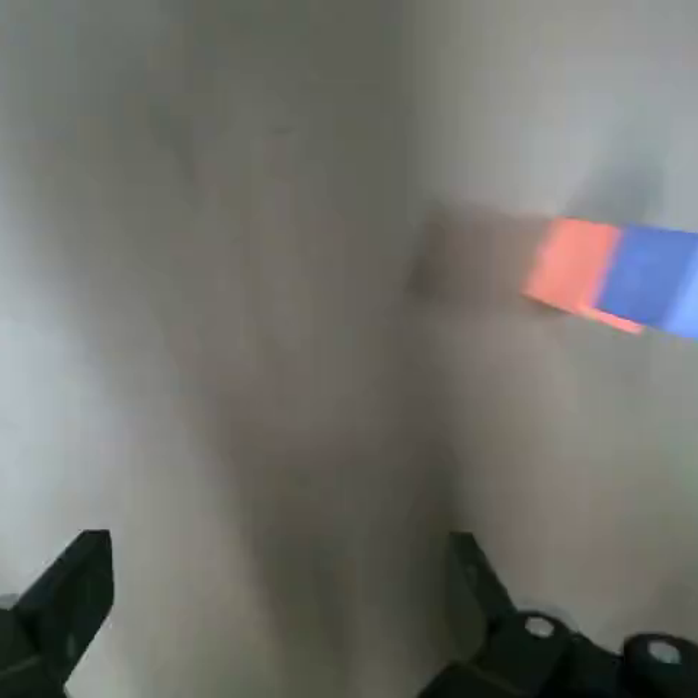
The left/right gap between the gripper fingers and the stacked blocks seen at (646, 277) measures 21cm right.
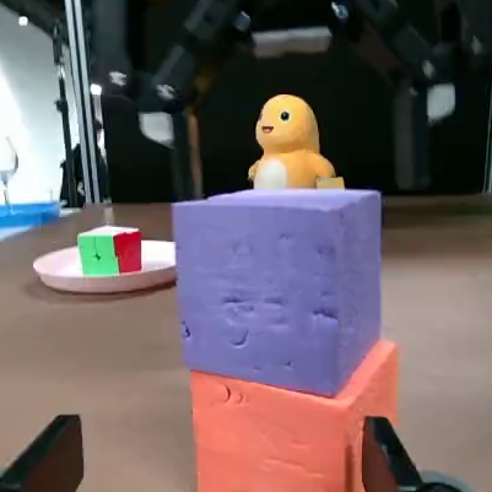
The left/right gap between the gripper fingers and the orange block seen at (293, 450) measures 2cm right.
